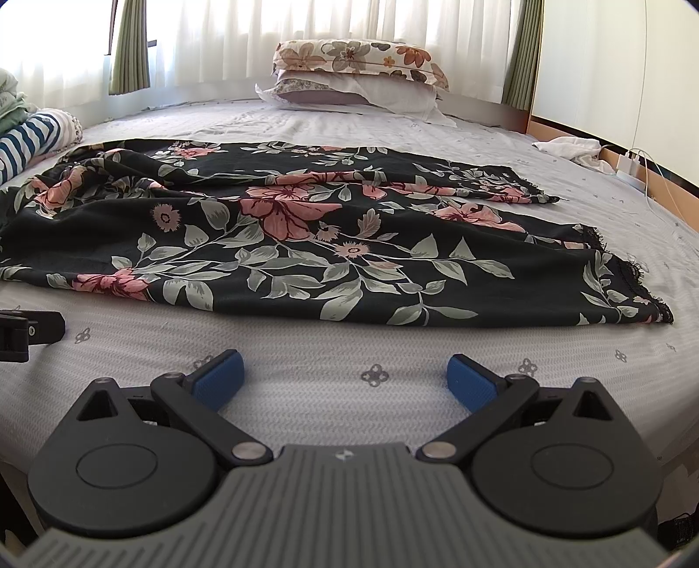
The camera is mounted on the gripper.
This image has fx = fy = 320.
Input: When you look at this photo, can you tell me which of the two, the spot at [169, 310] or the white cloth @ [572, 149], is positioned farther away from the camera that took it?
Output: the white cloth @ [572, 149]
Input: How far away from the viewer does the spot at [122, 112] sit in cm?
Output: 139.2 cm
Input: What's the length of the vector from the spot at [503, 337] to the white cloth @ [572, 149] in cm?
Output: 115.5 cm
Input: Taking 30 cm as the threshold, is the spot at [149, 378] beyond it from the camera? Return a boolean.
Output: false
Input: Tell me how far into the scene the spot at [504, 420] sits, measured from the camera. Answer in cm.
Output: 6.3 cm
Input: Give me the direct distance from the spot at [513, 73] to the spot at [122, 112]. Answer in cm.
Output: 228.3 cm
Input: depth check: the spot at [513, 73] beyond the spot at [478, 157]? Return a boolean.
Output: true
